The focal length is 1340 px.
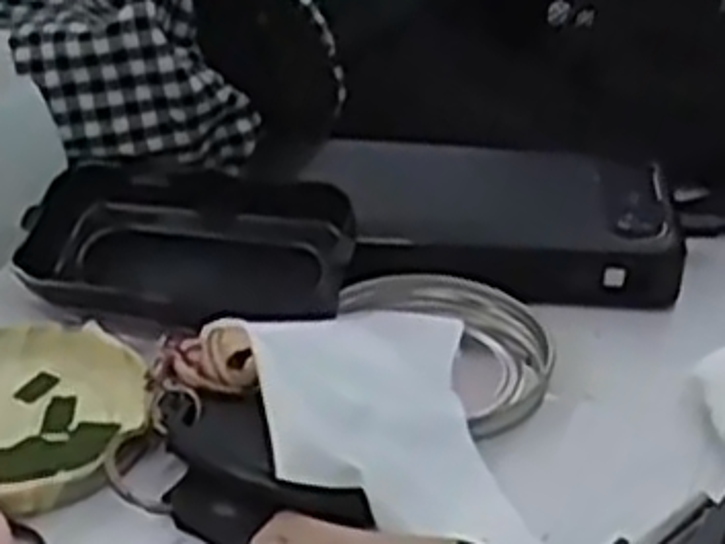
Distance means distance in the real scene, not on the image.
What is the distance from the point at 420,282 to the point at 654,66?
172 millimetres

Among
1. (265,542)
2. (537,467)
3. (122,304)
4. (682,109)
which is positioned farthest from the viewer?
(682,109)

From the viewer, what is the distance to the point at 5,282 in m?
0.456

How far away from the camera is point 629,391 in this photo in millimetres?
427

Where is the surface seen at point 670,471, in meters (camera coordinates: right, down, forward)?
(0.090, 0.058, 0.387)

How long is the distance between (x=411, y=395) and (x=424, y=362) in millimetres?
17

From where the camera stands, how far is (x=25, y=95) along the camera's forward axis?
1.496 feet

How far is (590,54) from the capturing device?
572 millimetres

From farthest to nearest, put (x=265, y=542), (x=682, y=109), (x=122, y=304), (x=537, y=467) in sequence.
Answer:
1. (x=682, y=109)
2. (x=122, y=304)
3. (x=537, y=467)
4. (x=265, y=542)

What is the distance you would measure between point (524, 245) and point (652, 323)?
5.2 centimetres

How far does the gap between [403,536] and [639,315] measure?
0.155 meters

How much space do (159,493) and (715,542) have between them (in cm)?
15.3

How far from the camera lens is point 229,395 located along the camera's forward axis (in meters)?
0.380

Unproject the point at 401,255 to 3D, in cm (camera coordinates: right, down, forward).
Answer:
(1.3, -0.6, 45.5)

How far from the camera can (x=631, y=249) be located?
45.4cm

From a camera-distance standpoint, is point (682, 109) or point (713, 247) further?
point (682, 109)

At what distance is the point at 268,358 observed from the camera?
0.384 m

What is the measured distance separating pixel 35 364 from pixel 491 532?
0.511 ft

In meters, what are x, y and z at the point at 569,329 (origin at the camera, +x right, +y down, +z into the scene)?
(0.070, 0.019, 0.448)

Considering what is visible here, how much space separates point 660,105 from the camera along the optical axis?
0.569 m

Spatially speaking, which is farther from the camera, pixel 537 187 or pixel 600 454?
pixel 537 187

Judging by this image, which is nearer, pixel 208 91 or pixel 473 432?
pixel 473 432

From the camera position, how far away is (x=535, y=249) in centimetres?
45.8
